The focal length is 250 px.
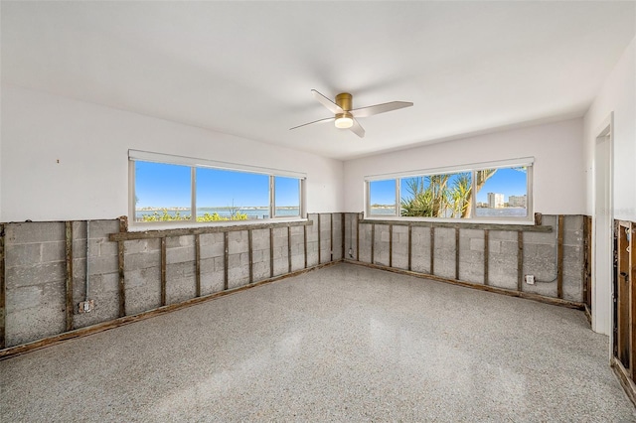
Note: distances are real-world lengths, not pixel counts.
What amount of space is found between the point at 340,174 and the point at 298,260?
238 centimetres

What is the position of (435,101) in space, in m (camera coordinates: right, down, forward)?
(1.31, -1.22, 2.79)

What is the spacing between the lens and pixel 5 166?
240 centimetres

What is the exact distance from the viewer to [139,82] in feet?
7.86

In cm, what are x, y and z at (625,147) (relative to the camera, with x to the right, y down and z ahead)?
(231, -48, 188)

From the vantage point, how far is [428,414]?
1.64 m

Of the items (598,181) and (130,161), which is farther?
(130,161)

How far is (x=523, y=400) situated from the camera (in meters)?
1.75

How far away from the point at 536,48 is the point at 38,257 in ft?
15.9

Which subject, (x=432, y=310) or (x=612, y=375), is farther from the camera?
(x=432, y=310)

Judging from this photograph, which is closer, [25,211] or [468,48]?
[468,48]

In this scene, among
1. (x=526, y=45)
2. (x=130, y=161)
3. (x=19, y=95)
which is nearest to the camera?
(x=526, y=45)

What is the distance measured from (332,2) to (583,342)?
3.73 metres

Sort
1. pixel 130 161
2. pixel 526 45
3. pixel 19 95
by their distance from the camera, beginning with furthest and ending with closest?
pixel 130 161, pixel 19 95, pixel 526 45

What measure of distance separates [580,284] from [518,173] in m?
1.72

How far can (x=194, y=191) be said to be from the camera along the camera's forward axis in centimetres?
379

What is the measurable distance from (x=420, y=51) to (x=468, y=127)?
91.8 inches

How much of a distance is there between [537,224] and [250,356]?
13.8 ft

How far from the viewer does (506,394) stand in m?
1.81

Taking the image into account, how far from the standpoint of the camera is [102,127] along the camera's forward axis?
2926 millimetres

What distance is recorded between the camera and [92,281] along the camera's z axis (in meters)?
2.84

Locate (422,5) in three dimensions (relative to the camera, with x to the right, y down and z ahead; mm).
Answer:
(617, -1214, 1477)

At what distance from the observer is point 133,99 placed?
2.76 m
